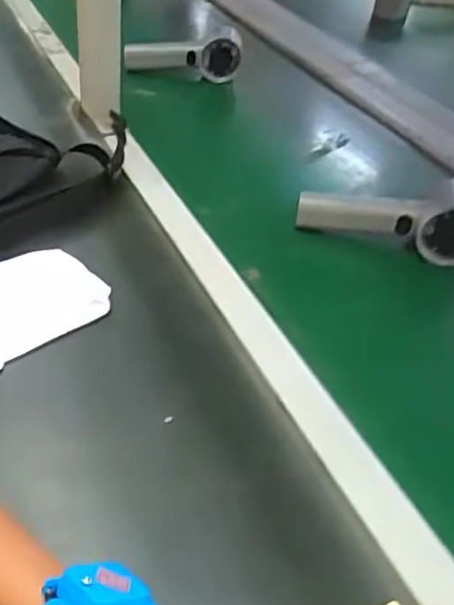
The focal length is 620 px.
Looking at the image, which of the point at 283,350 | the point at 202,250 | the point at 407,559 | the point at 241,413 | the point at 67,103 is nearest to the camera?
the point at 407,559

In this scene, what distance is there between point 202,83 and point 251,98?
7.3 cm

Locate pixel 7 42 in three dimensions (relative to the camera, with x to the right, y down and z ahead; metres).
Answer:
(-0.383, -0.448, 1.040)

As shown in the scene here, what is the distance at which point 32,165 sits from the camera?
621 millimetres

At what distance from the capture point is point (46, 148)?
0.624 meters

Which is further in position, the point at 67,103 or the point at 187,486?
the point at 67,103

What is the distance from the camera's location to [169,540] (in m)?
0.380

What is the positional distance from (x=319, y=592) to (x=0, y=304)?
313mm

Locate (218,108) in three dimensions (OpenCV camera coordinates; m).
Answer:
(-0.020, -0.272, 0.904)

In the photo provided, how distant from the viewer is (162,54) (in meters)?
0.868

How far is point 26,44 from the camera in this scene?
0.992 metres

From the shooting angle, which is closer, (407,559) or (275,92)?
(407,559)

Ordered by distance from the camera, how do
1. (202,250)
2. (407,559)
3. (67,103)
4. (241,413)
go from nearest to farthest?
1. (407,559)
2. (241,413)
3. (202,250)
4. (67,103)

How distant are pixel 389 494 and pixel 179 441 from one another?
132 millimetres

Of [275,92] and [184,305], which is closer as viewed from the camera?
[184,305]

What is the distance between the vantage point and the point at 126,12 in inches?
47.50

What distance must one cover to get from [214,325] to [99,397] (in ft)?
0.341

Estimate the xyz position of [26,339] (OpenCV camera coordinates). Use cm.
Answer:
(-16.0, 3.0, 46.6)

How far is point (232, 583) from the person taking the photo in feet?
1.199

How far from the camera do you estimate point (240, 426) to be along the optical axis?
41.7 cm

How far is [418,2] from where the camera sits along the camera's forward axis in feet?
3.627

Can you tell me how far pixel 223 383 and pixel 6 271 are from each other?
0.694 ft

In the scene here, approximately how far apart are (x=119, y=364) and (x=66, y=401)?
49 mm
